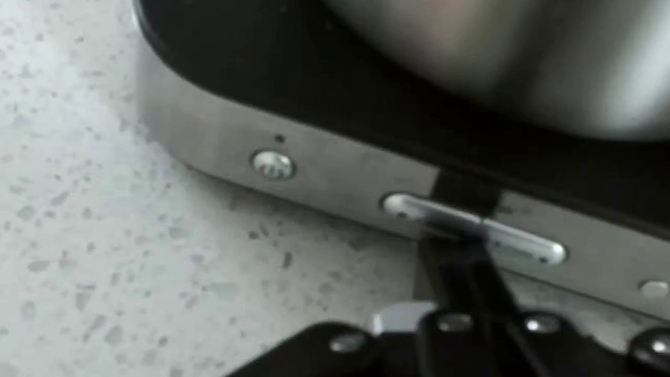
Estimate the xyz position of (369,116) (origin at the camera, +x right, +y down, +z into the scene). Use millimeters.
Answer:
(7, -15, 157)

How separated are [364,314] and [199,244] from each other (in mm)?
40

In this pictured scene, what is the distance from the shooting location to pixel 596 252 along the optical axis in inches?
6.47

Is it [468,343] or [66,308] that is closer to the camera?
[468,343]

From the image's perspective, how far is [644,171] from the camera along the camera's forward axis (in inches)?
6.51

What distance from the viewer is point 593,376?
10.7cm

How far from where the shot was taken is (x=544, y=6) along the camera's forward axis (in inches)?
5.62

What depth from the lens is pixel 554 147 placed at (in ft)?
0.536

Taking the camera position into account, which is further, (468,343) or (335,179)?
(335,179)

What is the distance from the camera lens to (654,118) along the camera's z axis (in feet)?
0.520

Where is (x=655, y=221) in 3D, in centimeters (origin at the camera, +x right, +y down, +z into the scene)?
(6.5, 0.7, 15.8)

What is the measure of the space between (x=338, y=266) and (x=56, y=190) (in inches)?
2.62

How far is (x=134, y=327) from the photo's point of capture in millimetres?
157

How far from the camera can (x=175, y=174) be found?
0.182 meters

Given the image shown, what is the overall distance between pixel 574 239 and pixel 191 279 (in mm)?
82

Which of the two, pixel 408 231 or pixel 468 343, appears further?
pixel 408 231

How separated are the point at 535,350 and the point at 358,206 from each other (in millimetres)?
60
